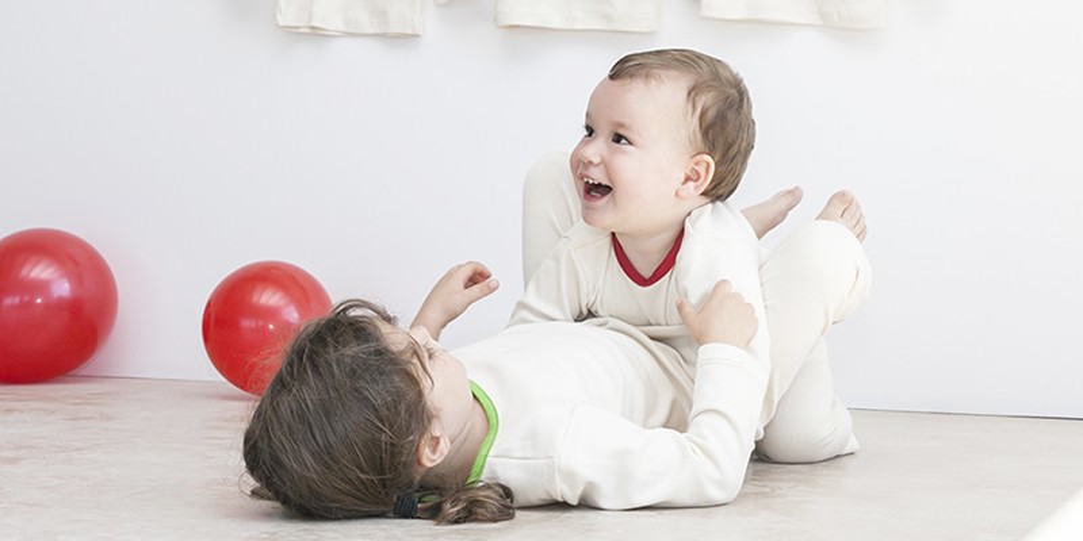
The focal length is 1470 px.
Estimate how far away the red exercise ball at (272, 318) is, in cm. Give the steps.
Edge pixels: (301, 267), (216, 371)
Real size ≈ 24.1 cm
Size in the image = √((301 - 216)² + (371 - 267)²) = 134 px
Depth = focal length × real size / size in the image = 1470 × 24.1 / 134 = 264.4 cm
